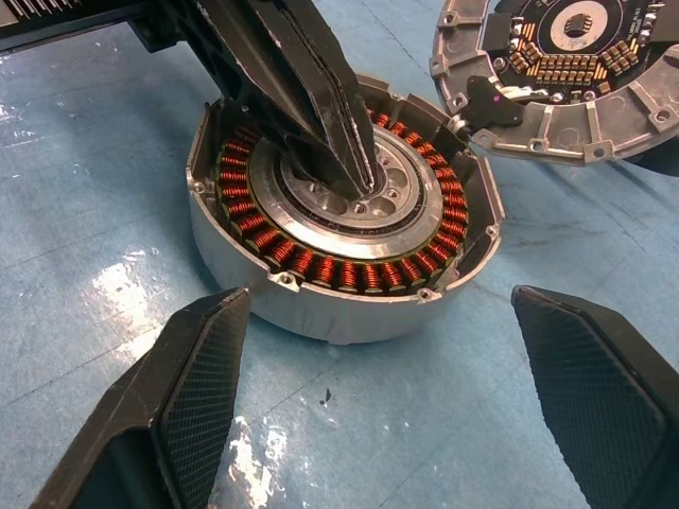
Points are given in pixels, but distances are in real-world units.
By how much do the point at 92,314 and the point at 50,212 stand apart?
0.040m

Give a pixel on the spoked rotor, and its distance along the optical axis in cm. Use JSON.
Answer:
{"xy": [398, 203], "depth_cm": 12.5}

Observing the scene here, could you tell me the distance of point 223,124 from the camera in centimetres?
12.9

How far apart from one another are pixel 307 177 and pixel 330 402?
0.063 m

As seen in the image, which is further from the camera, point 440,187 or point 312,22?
point 440,187

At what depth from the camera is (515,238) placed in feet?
0.552

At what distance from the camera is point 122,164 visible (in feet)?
0.476

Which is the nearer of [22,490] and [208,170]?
[22,490]

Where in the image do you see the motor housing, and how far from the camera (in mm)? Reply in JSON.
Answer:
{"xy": [318, 312], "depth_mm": 102}

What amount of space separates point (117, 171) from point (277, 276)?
3.30 inches

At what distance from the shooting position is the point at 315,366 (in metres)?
0.121

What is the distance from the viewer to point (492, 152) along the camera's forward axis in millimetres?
140

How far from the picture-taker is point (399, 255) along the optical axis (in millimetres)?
114

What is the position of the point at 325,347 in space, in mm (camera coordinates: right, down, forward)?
(-3, 28, 125)

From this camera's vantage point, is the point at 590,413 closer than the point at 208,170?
Yes

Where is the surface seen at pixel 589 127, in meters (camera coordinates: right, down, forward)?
(0.078, -0.039, 0.126)

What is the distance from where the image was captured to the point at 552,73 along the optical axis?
0.135 m

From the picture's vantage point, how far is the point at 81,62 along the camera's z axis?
0.169 m

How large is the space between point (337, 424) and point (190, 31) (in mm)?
113
